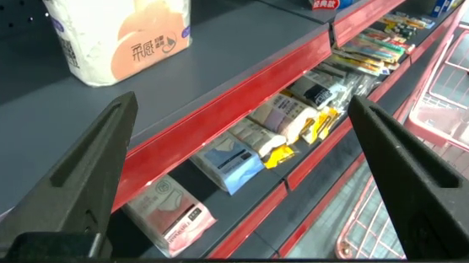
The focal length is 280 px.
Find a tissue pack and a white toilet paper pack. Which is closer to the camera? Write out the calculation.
Tissue pack: at (116, 1), depth ≈ 27.0 cm
White toilet paper pack: at (170, 216), depth ≈ 61.7 cm
Compare the depths: 27.0 < 61.7
Closer: tissue pack
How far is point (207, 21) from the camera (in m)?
0.447
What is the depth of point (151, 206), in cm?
63.8
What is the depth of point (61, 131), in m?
0.280
